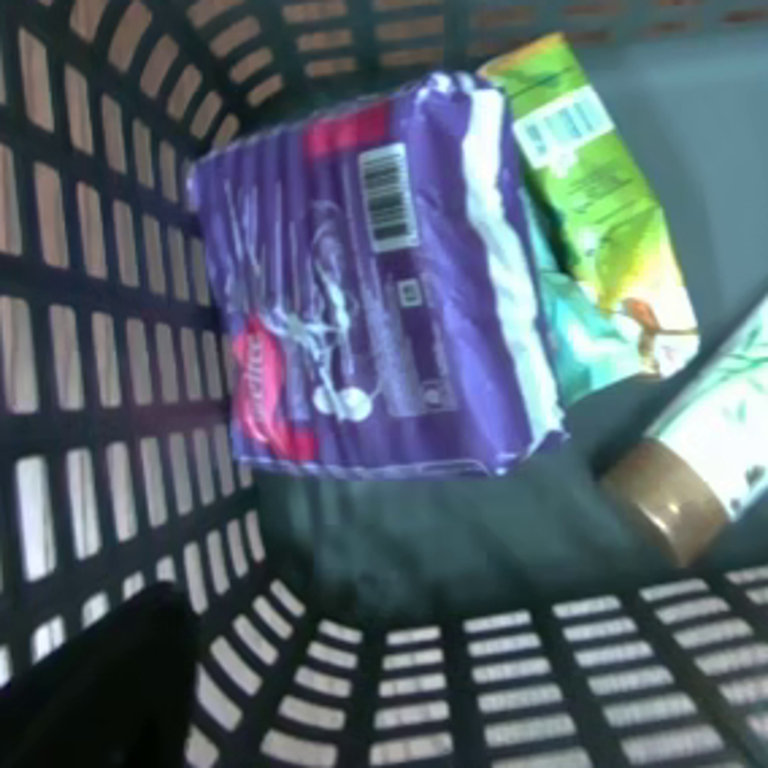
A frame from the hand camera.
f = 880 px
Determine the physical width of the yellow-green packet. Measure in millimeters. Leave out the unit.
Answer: 40
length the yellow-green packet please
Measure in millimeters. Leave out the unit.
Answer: 140
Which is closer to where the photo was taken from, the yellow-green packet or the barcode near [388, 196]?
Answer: barcode
